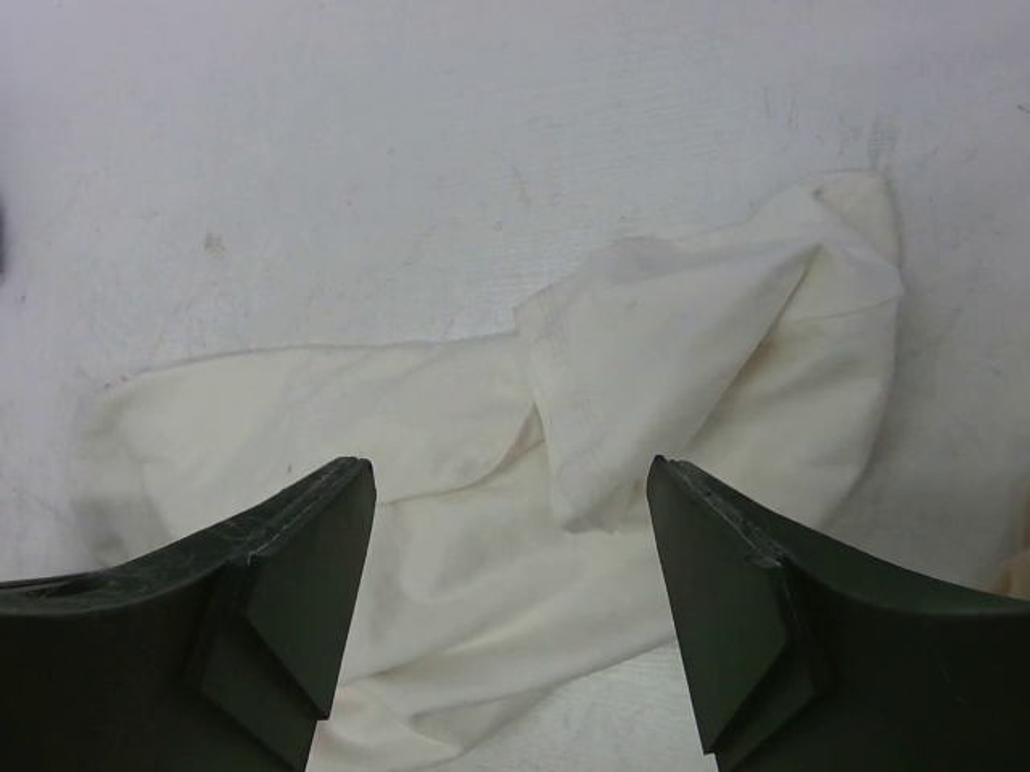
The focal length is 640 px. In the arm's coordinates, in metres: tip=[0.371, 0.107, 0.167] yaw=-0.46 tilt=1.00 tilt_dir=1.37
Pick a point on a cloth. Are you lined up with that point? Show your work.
Cloth: pixel (731, 349)
Where the gripper would land if lowered straight down: (597, 453)
Gap right in the image ≈ 0.050 m
Gap up in the image ≈ 0.039 m
Image right, in the arm's axes = (cos(yaw), sin(yaw)) = (cos(-0.46), sin(-0.46)) = (0.896, -0.444)
Image up, in the arm's axes = (-sin(yaw), cos(yaw)) = (0.444, 0.896)
Move = gap right × image right + gap up × image up = 0.050 × (0.896, -0.444) + 0.039 × (0.444, 0.896) = (0.062, 0.013) m
Goal = tip + move = (0.371, 0.107) + (0.062, 0.013) = (0.433, 0.120) m
Distance to move = √(0.062² + 0.013²) = 0.063 m
Lined up (within 0.02 m)? 0.063 ≥ 0.02, so no
